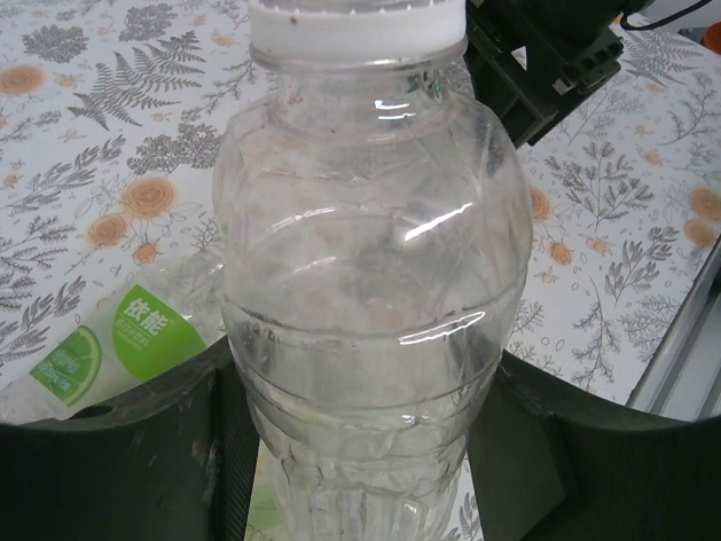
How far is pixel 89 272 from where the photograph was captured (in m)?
0.329

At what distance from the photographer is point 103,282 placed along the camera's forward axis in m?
0.326

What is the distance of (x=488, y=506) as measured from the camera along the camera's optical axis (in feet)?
0.341

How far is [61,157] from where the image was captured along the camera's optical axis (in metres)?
0.377

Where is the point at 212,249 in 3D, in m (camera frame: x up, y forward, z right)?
(0.017, 0.348, -0.115)

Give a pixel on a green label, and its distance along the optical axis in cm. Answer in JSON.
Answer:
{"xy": [143, 327], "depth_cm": 25.5}

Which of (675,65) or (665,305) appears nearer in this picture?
(665,305)

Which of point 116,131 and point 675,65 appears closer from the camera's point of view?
point 116,131

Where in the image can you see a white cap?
[355, 25]

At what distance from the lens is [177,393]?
8.5cm

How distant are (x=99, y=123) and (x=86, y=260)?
0.476 feet

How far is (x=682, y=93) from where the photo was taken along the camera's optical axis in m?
0.506

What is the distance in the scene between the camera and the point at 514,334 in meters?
0.338

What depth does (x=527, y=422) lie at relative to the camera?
77mm

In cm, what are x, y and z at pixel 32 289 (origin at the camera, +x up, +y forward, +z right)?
(-1.4, 31.8, -23.6)

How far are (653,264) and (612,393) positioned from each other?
13.3cm

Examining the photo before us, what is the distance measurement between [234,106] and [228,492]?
1.296 ft

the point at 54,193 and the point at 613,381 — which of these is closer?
the point at 613,381

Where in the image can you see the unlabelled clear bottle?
(374, 282)

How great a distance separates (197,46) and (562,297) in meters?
0.431
